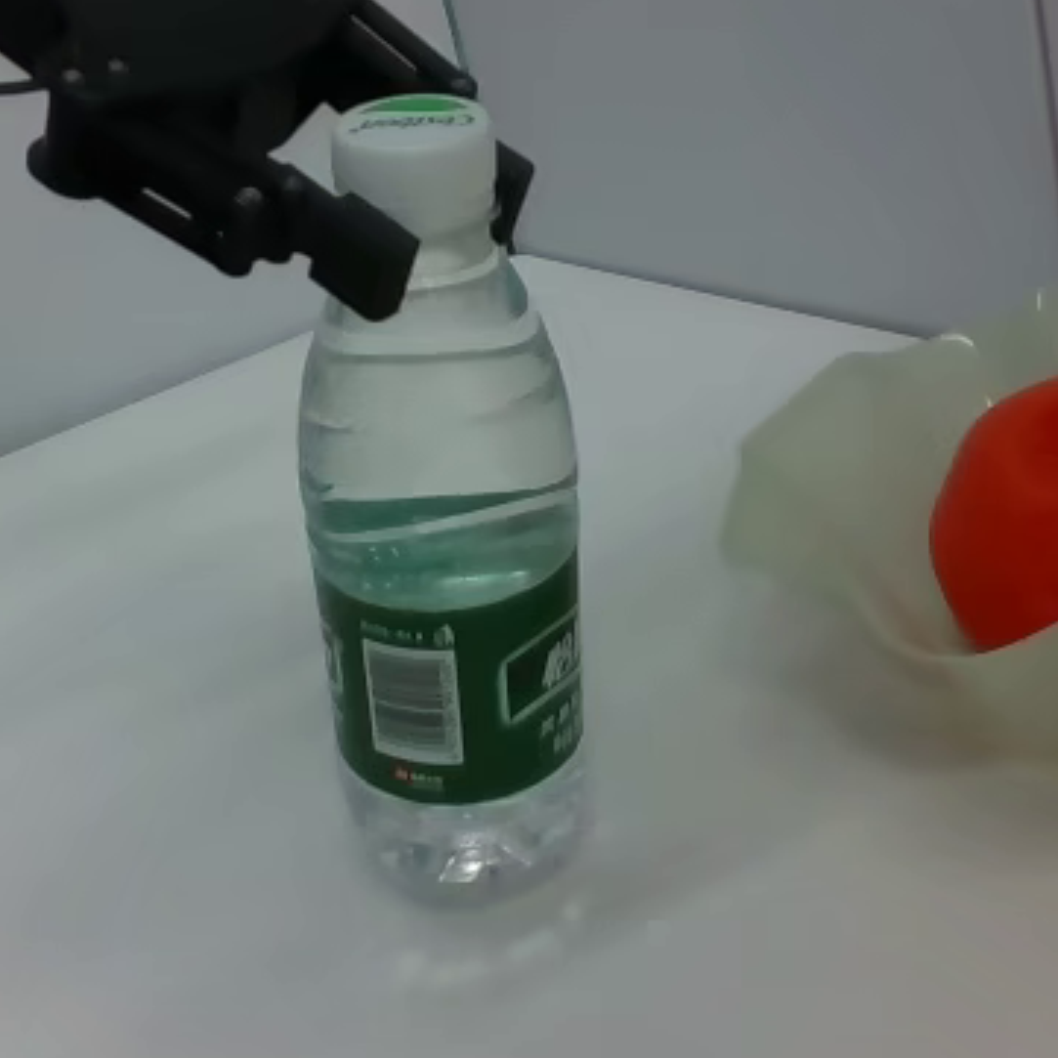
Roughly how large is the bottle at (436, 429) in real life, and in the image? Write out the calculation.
True size ≈ 19.4 cm
Opposite edges: (426, 97), (452, 897)
Size in the image = √((452 - 426)² + (897 - 97)²) = 800 px
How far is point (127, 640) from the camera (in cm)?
63.2
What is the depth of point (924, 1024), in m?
0.355
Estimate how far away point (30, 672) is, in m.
0.628
